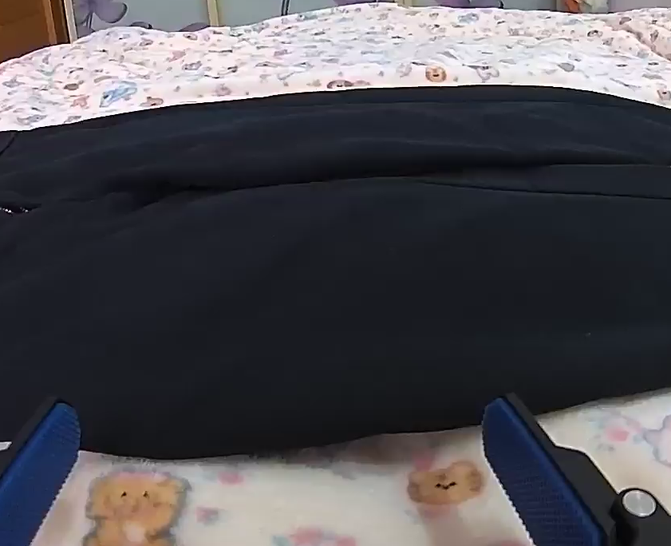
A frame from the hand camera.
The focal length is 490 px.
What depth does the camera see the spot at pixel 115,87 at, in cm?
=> 61.7
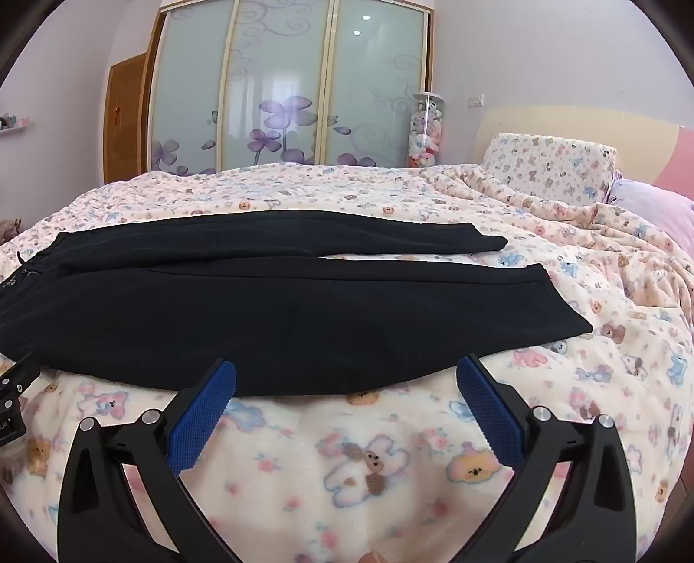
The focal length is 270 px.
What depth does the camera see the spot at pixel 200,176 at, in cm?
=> 104.1
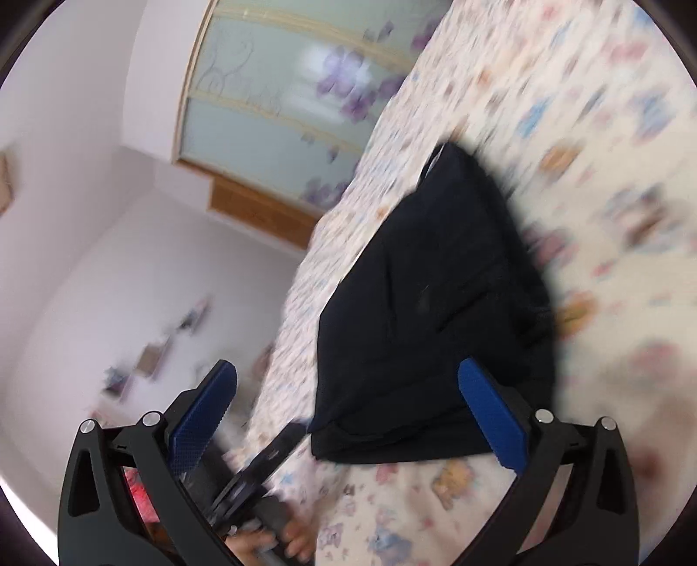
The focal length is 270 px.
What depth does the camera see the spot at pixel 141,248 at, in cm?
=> 260.1
